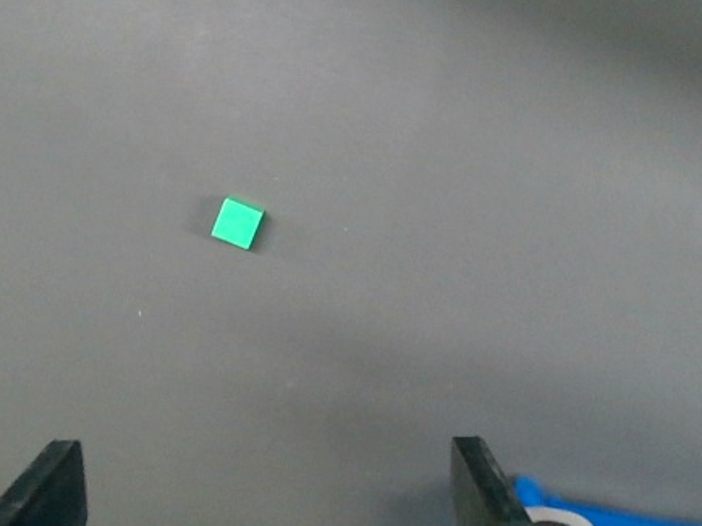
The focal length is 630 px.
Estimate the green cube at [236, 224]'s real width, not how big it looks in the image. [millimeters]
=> 36 mm
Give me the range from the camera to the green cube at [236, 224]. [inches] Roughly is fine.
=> 23 in
